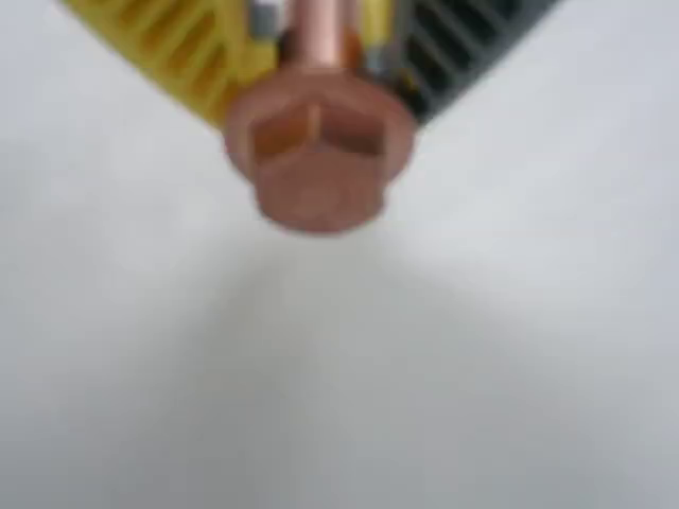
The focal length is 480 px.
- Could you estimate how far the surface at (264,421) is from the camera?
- 7.0 inches.
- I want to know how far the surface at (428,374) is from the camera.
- Maybe 6.5 inches.
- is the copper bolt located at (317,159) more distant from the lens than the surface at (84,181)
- no
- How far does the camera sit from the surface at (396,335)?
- Roughly 6.3 inches from the viewpoint.
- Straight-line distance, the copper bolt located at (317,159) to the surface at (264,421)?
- Somewhere around 5.4 inches.
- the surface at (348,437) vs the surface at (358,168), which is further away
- The farther one is the surface at (348,437).
